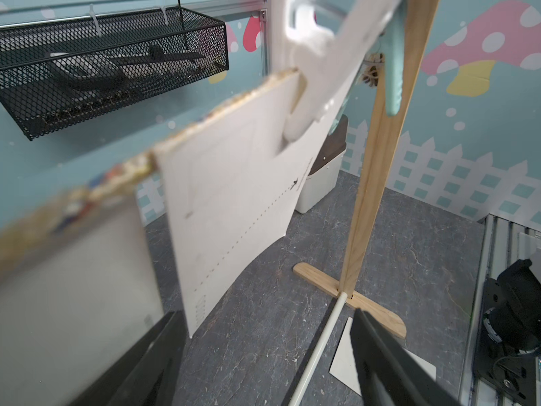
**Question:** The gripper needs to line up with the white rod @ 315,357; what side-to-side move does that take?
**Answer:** right 8.2 centimetres

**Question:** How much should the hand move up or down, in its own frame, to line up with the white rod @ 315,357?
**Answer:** down 30.3 centimetres

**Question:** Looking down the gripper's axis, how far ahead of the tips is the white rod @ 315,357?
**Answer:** 16.1 centimetres

